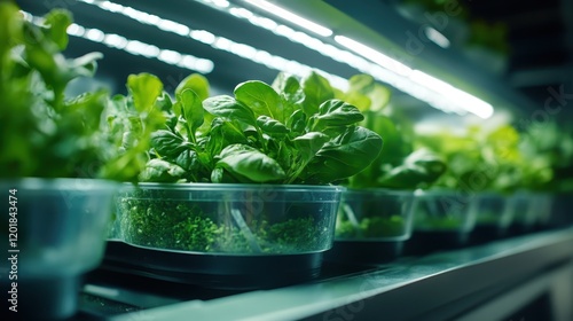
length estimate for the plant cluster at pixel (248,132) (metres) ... 0.186
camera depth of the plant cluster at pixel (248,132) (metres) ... 0.552
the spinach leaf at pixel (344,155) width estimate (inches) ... 1.1
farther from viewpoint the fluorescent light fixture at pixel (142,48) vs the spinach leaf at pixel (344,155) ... fluorescent light fixture
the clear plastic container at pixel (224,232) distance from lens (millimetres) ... 525
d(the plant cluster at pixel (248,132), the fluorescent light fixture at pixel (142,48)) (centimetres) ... 21.0
